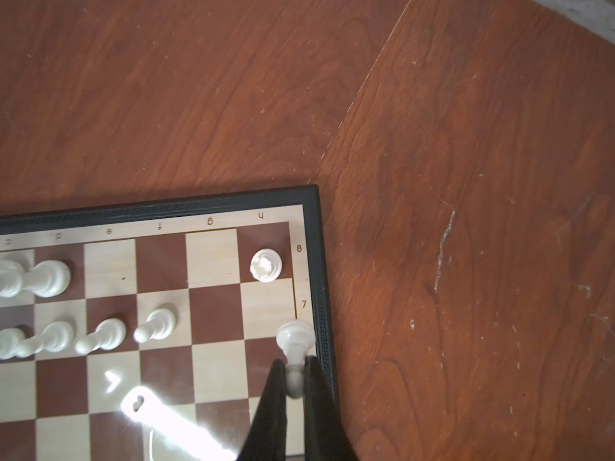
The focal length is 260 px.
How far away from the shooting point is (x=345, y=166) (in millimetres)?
180

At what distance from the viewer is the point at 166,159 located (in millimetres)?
174

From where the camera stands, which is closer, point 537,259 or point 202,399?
point 202,399

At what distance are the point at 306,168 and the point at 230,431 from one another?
0.158 meters

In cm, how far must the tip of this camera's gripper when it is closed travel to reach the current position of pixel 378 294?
9.7

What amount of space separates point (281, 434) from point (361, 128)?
0.558 feet

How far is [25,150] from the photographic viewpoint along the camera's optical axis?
0.557 ft

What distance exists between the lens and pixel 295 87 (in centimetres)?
18.2

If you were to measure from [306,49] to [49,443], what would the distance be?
285 millimetres

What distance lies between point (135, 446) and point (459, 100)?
29.3 centimetres

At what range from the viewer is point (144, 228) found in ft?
0.508

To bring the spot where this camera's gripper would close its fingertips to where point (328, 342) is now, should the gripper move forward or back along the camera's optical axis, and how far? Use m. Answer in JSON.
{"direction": "forward", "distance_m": 0.060}

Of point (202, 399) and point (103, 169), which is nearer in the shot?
point (202, 399)

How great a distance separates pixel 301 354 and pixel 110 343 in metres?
0.122

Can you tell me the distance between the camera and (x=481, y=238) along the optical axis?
18.3cm

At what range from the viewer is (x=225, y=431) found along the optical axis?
0.493 ft

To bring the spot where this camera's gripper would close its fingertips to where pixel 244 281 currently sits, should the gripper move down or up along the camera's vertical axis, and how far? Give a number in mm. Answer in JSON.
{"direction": "up", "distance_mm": 20}

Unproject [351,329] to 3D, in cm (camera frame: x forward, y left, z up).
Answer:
(17.3, -2.8, -6.1)

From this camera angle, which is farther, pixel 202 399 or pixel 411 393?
pixel 411 393

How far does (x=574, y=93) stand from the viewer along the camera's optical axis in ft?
0.632

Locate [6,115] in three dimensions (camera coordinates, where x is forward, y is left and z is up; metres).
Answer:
(0.170, 0.214, 0.076)

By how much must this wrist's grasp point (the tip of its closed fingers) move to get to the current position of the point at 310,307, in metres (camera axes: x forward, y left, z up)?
(0.062, -0.007, 0.005)

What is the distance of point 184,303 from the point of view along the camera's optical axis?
15.3 cm

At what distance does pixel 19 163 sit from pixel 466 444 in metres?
0.347

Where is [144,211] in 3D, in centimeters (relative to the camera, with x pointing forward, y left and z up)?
(15.6, 10.2, 1.1)
